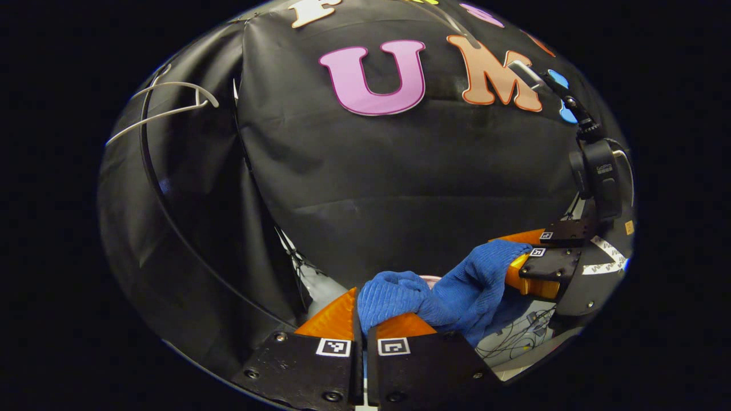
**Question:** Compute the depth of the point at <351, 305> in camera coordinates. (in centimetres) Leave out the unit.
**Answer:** 10.7

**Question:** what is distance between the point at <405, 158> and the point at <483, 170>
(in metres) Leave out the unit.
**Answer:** 0.242

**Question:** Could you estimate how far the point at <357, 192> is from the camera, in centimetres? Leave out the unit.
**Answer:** 56.1

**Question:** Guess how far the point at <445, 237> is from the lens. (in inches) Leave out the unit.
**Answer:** 23.1

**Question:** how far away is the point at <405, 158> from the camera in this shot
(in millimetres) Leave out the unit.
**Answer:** 484

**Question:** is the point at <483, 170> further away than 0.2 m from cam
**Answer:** yes

